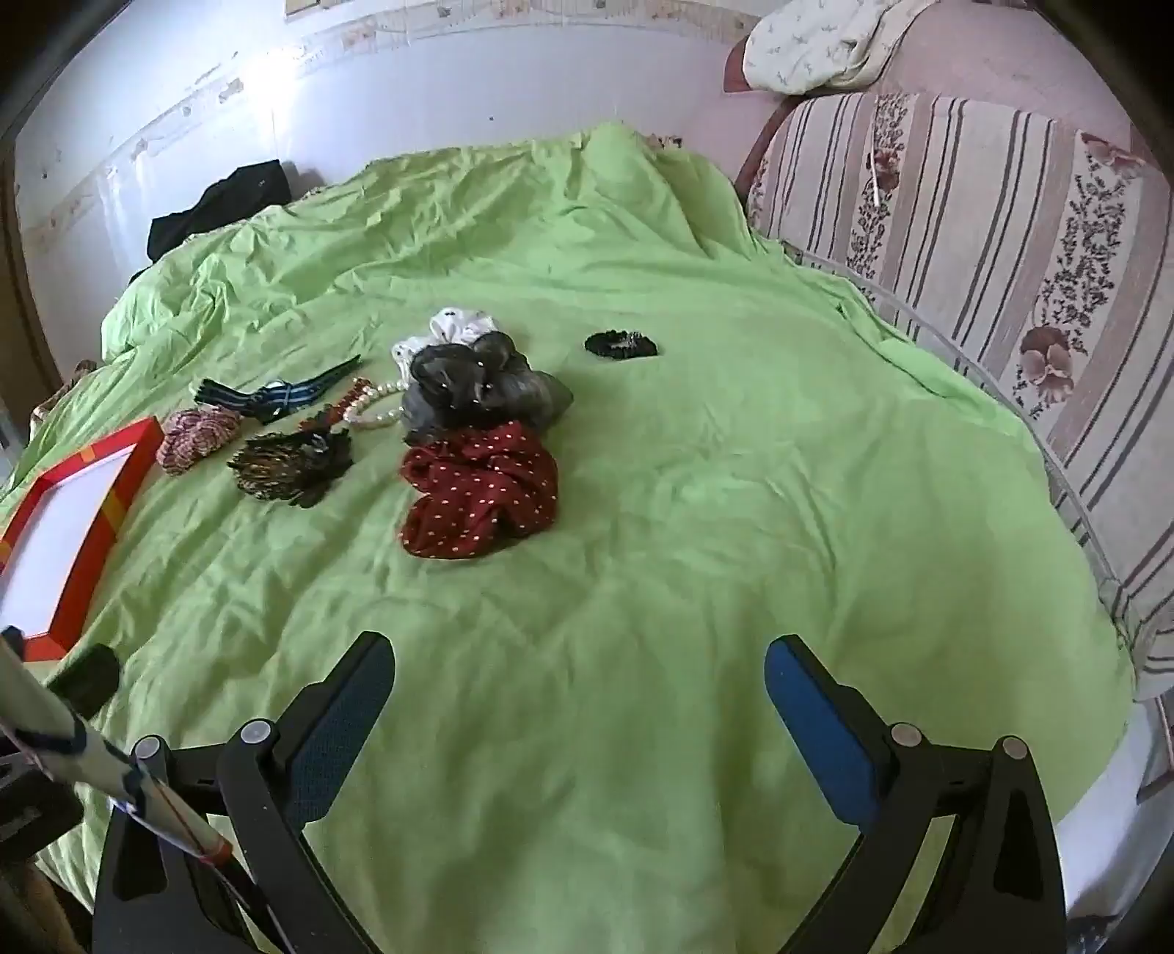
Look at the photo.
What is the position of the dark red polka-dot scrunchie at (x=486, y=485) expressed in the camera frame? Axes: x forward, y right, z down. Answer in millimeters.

(199, -41, -9)

